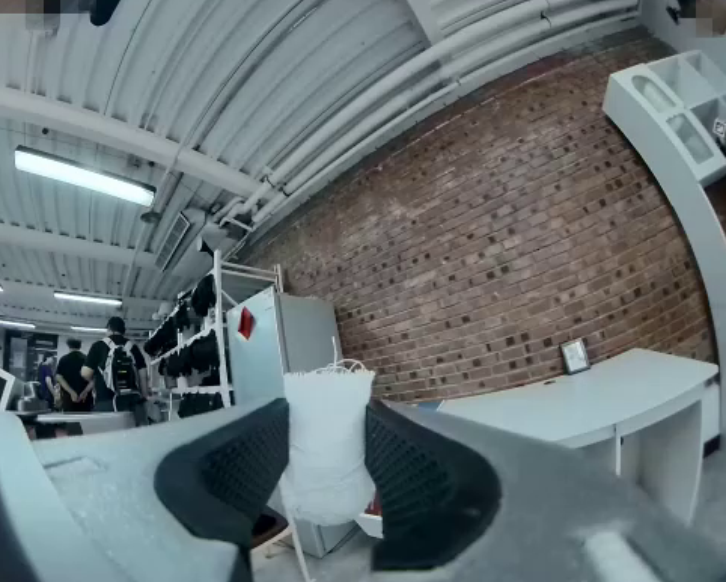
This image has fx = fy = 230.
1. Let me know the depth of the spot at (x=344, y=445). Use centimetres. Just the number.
9.6
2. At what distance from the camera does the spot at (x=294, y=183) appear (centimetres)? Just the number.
170.6
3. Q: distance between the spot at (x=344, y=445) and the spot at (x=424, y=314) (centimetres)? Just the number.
128.1
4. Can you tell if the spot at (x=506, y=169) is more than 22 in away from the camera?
yes
